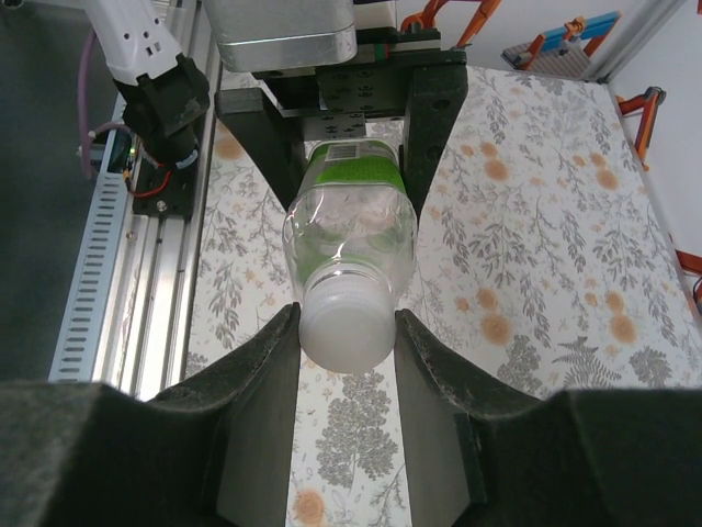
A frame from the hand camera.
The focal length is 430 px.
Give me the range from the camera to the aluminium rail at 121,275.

19.7 in

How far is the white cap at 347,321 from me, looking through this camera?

5.4 in

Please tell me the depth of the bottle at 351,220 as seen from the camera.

6.9 in

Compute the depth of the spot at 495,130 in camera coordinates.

28.2 in

